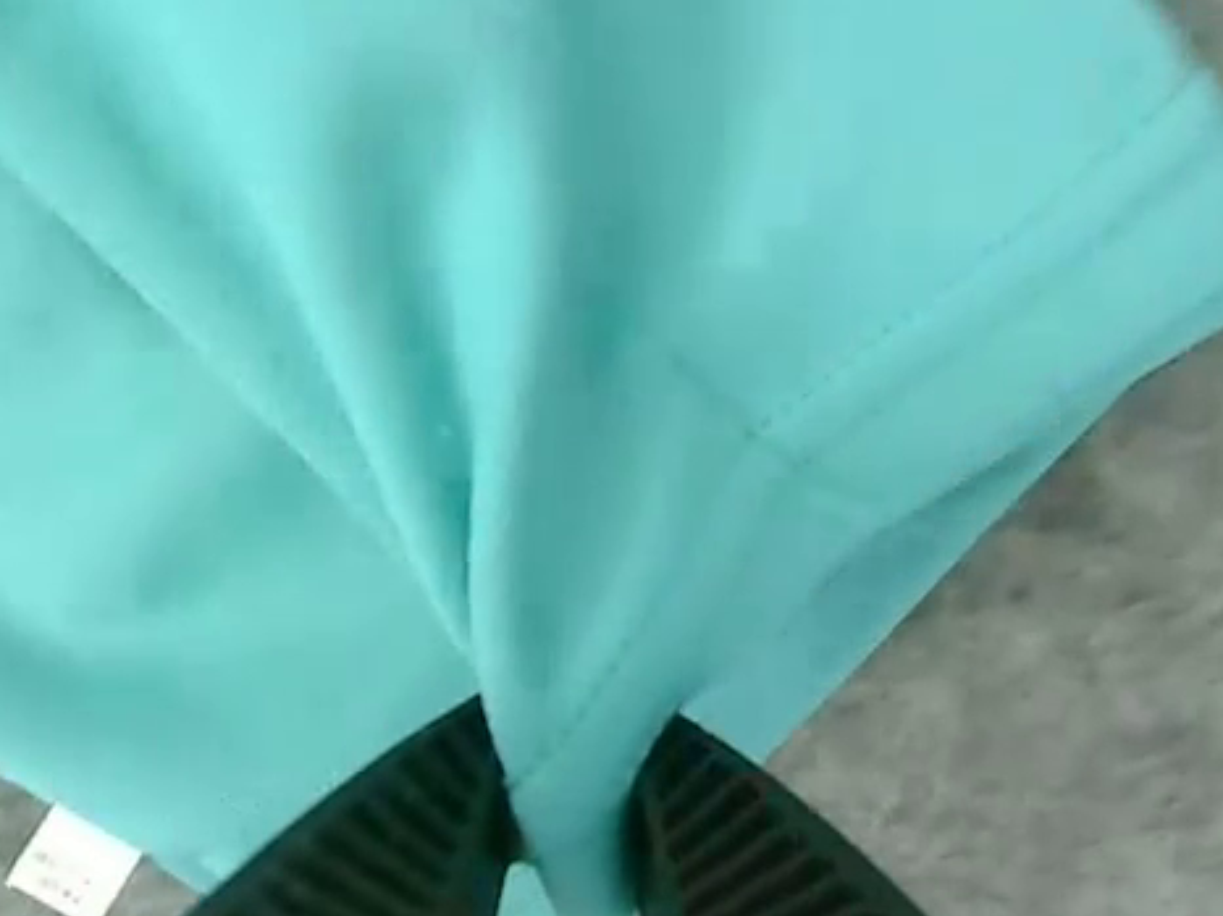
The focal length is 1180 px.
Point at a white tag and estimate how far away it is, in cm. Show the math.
Location: (72, 870)
Edge pixels: (28, 843), (117, 894)
Apparent size = sqrt((117 - 28)**2 + (894 - 843)**2) = 103 px
True size ~ 1.6 cm
Distance = focal length * true size / apparent size = 1180 * 1.6 / 103 = 18.3 cm
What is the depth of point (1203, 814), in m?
0.18
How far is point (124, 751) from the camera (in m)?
0.16
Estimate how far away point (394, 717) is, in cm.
15.8
